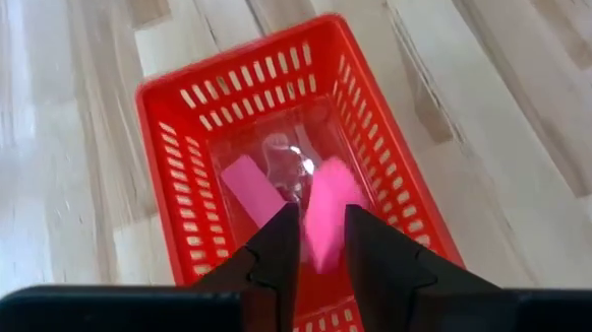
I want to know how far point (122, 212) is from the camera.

about 21.1 cm

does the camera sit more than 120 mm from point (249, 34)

yes

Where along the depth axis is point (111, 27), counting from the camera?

about 25.5 cm

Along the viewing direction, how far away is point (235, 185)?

about 19.4 cm

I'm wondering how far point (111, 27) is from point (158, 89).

about 13.3 cm

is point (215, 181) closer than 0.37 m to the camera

yes

